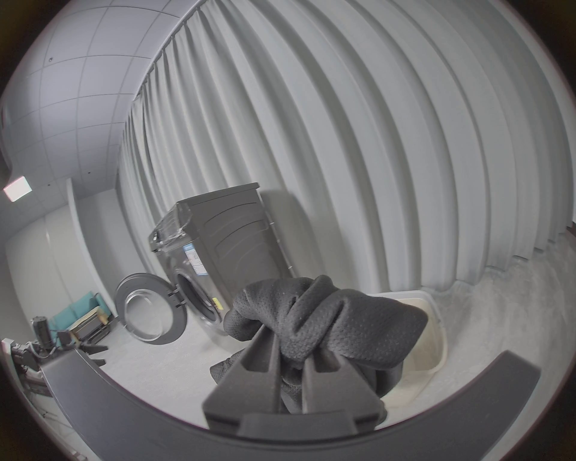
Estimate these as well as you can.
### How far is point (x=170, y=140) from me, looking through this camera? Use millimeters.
1051 mm

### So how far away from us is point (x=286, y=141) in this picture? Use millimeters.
674 mm

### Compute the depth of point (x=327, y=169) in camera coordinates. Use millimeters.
704 mm

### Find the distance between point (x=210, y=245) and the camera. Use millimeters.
462 mm

